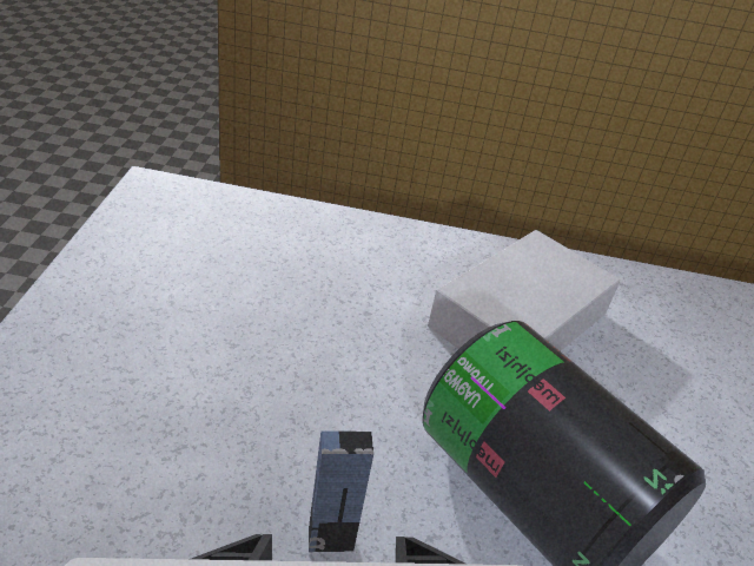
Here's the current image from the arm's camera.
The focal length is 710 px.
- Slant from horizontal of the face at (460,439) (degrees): 84 degrees
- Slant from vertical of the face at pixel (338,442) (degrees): 90 degrees
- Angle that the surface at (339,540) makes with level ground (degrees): 90 degrees
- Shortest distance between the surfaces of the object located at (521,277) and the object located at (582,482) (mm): 8 mm
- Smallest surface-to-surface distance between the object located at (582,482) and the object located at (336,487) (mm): 49 mm
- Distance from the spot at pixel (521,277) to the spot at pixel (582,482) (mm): 176 mm
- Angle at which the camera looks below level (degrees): 39 degrees
